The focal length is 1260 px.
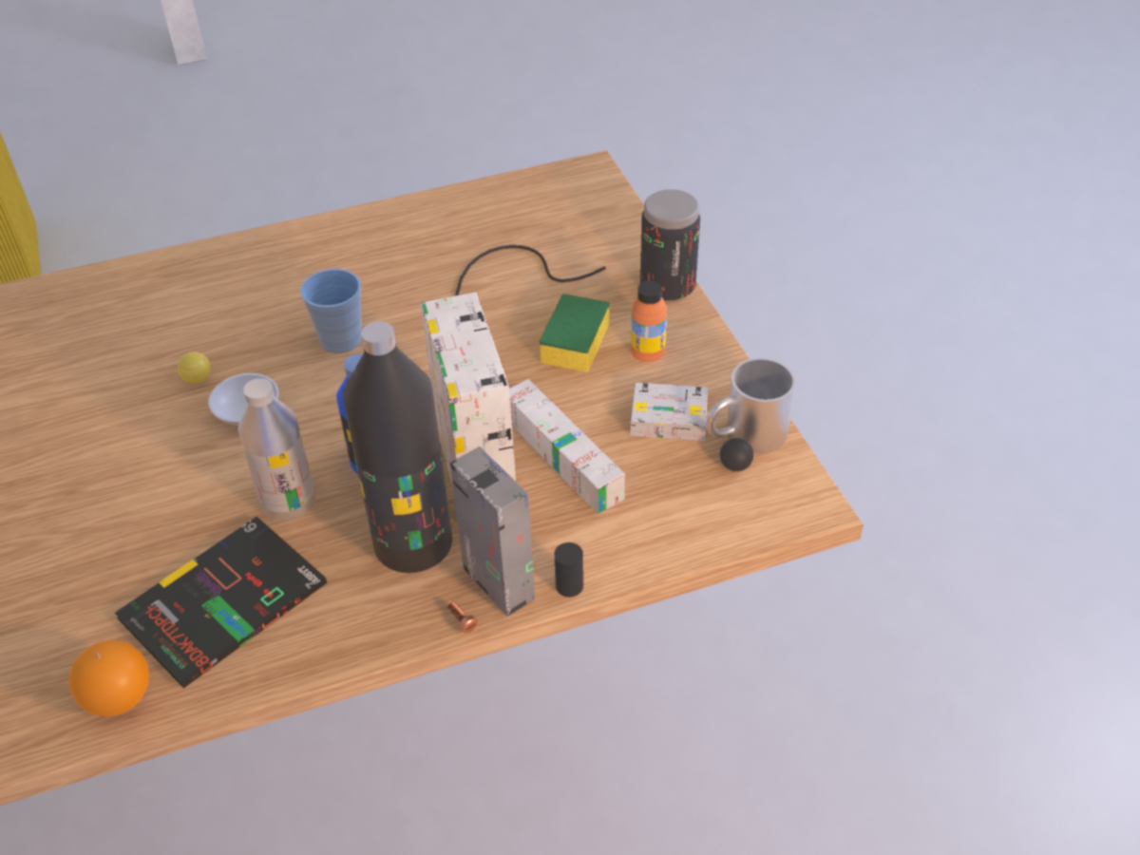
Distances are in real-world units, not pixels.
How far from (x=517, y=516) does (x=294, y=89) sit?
8.364ft

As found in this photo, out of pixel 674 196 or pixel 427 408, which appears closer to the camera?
pixel 427 408

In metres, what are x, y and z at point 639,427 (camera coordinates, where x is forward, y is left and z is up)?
(1.502, -0.083, -0.001)

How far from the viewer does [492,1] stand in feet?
12.456

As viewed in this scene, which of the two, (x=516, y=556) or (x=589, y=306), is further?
(x=589, y=306)

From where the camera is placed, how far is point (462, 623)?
1.308 meters

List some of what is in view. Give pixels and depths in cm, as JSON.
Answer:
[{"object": "book", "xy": [219, 600], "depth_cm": 134.2}]

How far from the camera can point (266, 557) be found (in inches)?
54.40

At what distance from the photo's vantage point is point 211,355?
5.340 ft

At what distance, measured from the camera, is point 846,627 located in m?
2.191

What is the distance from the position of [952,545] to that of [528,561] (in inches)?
49.67

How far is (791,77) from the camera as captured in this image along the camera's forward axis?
3461 mm

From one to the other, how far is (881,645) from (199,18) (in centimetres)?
278.3

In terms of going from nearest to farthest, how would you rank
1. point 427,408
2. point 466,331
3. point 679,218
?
1. point 427,408
2. point 466,331
3. point 679,218

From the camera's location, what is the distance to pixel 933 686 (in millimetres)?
2105

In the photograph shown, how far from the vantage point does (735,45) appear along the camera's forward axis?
358.9cm

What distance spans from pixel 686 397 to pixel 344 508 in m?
0.426

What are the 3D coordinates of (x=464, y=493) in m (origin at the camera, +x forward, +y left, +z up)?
(1.263, 0.106, -0.066)
